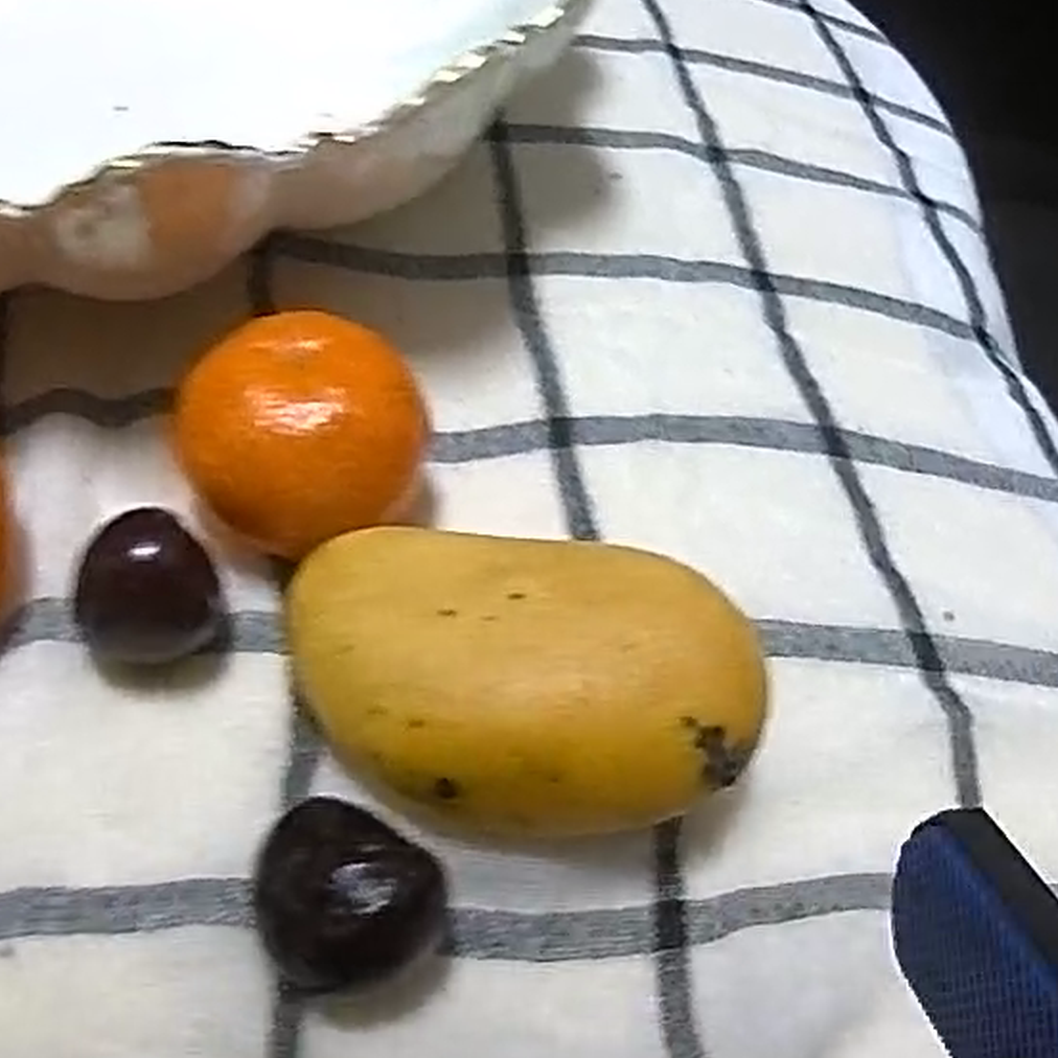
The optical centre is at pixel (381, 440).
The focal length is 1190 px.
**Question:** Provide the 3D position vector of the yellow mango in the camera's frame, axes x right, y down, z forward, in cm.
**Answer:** (1.7, 2.9, 16.9)

